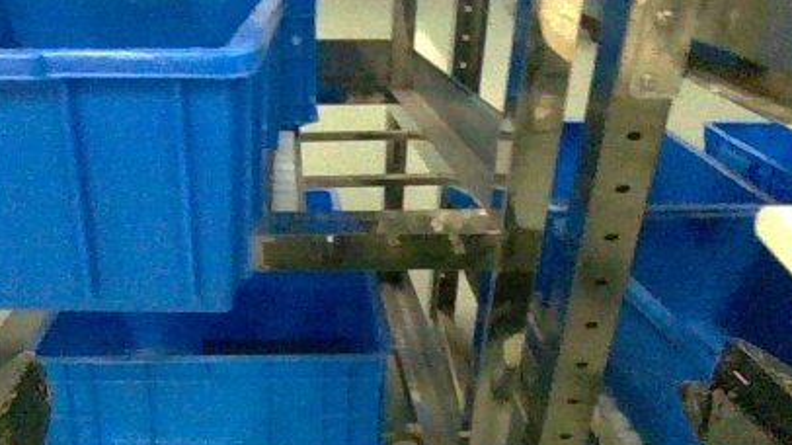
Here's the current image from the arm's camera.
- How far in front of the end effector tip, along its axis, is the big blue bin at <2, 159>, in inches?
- 13.3 in.
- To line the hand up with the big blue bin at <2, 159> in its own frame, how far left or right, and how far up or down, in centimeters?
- Left by 18.7 cm; down by 14.3 cm.
